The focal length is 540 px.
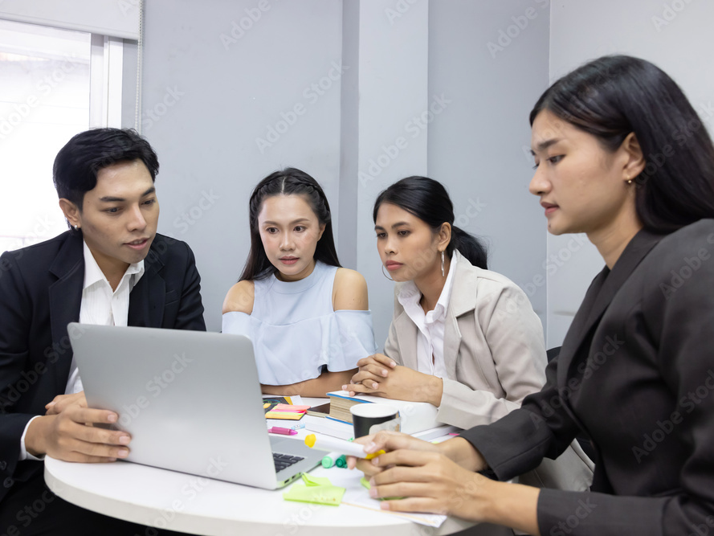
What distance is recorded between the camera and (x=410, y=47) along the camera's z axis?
2.76 metres

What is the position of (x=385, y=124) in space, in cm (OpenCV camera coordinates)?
(14, -72, 272)

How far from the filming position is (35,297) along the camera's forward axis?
150 cm

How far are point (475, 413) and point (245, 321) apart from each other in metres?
0.98

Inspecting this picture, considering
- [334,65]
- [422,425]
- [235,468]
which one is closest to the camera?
[235,468]

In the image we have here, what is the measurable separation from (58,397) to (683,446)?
130 cm

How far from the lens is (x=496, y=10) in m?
3.16

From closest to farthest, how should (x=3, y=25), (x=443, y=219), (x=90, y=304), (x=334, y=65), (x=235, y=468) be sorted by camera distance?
(x=235, y=468) → (x=90, y=304) → (x=443, y=219) → (x=3, y=25) → (x=334, y=65)

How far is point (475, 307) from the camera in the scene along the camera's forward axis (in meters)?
1.70

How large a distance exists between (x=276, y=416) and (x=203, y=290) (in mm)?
1412

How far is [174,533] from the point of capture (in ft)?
5.31

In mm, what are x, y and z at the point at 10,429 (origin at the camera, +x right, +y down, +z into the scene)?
(-818, 381, 1272)

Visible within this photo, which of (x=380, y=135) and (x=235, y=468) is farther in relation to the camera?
(x=380, y=135)

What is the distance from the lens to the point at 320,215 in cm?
212

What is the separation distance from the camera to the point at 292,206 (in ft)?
6.59

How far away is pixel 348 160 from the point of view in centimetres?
279

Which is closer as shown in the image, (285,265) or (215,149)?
(285,265)

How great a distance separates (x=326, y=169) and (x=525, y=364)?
165 cm

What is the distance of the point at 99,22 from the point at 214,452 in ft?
7.39

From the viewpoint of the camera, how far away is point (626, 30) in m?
2.73

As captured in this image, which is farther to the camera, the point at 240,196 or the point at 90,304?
the point at 240,196

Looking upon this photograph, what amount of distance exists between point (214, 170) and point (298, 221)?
2.87 ft

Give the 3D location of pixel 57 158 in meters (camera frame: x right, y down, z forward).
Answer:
(-0.90, -0.33, 1.61)
